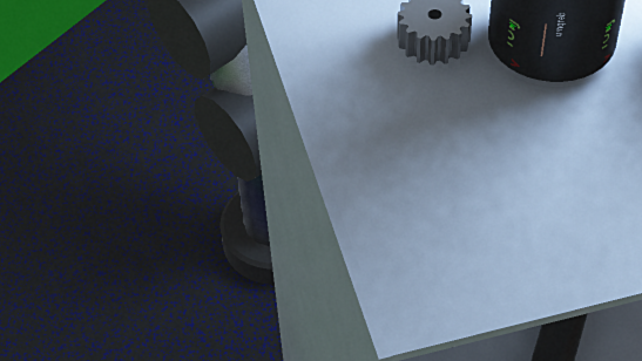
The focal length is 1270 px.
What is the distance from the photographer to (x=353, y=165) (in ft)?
2.18

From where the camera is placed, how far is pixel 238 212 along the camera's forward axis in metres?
1.27

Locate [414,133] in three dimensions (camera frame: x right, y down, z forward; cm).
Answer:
(5.0, -2.5, 67.7)

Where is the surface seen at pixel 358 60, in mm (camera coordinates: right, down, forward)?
(21, -67, 713)

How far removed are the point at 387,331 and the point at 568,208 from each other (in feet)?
0.39

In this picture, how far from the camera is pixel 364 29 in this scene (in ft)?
2.39

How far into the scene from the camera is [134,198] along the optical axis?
133.5 centimetres

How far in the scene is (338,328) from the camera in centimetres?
70.9

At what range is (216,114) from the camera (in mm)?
1108

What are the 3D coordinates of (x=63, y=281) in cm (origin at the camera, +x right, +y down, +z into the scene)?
(-25.7, 10.2, 127.1)

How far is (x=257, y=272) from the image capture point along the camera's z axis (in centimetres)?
124.3

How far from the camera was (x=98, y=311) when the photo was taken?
1247 mm

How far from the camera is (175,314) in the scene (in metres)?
1.24
